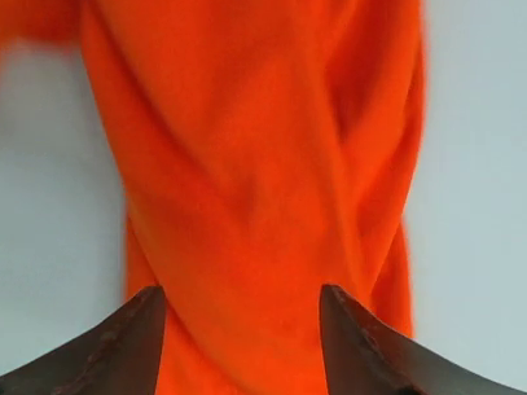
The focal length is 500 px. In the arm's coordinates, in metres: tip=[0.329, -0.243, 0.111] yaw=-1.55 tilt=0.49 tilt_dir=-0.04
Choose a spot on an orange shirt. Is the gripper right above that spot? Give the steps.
Orange shirt: at (251, 52)
Going straight down, the gripper lands at: (234, 214)
Error right in the image ≈ 0.007 m
Error up in the image ≈ 0.067 m
Image right, in the arm's axes = (cos(yaw), sin(yaw)) = (cos(-1.55), sin(-1.55)) = (0.021, -1.000)
Image up, in the arm's axes = (-sin(yaw), cos(yaw)) = (1.000, 0.021)
Move = error right × image right + error up × image up = 0.007 × (0.021, -1.000) + 0.067 × (1.000, 0.021) = (0.067, -0.006) m
Target = tip + move = (0.329, -0.243) + (0.067, -0.006) = (0.396, -0.249) m
Length of the move = √(0.067² + (-0.006)²) = 0.067 m
Lined up (within 0.02 m)? 0.067 ≥ 0.02, so no
